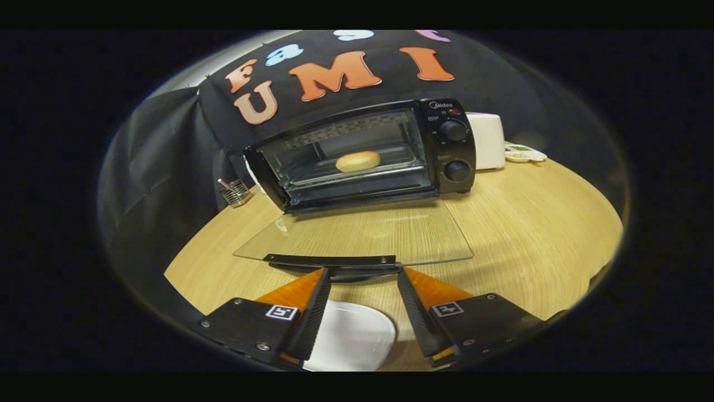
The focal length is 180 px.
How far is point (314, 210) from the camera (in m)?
0.338
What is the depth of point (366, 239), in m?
0.257
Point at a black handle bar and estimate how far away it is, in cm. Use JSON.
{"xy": [330, 260], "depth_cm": 17.9}
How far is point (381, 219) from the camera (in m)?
0.289
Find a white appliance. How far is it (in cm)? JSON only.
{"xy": [488, 139], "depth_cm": 29.1}
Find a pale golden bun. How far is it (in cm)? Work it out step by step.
Position in the image: (357, 161)
Edges: (336, 166), (380, 157)
Apparent span = √((380 − 336)² + (166 − 157)²) = 45 px
Real span ≈ 7.8 cm
Distance from the camera = focal length × real span / apparent span = 180 × 7.8 / 45 = 31.2 cm
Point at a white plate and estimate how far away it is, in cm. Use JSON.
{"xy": [351, 338], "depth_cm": 12.2}
